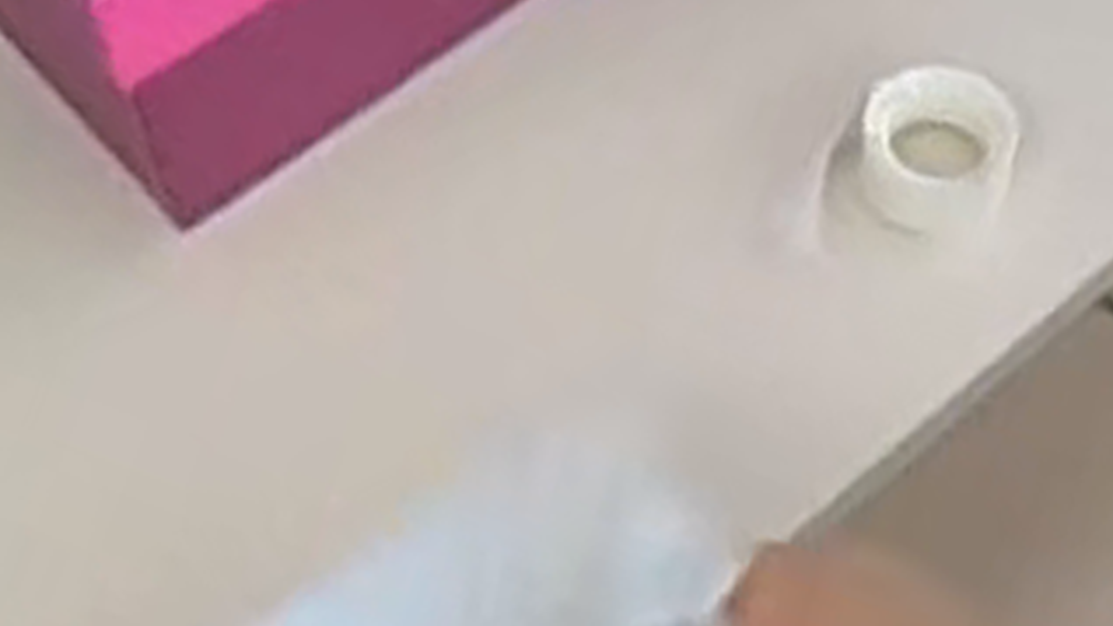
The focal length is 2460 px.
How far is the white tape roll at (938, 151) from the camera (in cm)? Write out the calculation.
Endpoints: (937, 64), (937, 239)
Physical size: about 4.1 cm
Size in pixels = 239 - 64 = 175 px
Distance = focal length * physical size / size in pixels = 2460 * 4.1 / 175 = 57.6 cm
